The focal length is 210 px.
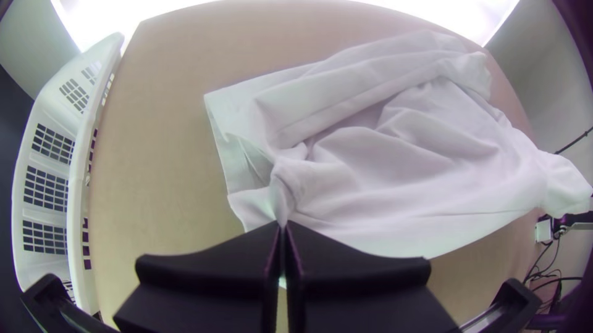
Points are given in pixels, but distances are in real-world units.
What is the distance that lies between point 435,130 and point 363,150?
0.130m

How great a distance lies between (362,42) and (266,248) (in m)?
0.384

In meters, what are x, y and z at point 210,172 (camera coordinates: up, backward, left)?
(-0.002, -0.221, 0.077)

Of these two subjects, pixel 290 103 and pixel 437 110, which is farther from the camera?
pixel 437 110

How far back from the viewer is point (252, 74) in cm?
26.7

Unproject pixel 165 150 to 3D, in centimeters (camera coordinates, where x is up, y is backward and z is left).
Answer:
(2.5, -22.7, 13.9)

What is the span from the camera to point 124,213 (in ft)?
0.652

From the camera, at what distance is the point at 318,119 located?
22.1 cm

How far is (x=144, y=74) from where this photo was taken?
0.265m

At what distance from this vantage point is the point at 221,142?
0.745 feet

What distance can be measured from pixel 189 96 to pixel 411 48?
0.380 meters

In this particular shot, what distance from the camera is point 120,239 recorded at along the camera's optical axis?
188mm

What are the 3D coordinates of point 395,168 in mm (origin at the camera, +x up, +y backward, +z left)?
(2, -210, -125)

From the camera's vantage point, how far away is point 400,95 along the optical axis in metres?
0.257

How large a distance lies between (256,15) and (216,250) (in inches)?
16.14

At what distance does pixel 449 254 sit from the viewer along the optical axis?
203mm

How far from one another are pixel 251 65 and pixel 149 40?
23.8 cm

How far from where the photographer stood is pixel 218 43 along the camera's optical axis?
0.288m

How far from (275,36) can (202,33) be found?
130 millimetres

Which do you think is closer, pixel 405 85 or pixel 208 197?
pixel 208 197

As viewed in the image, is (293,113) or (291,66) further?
(291,66)
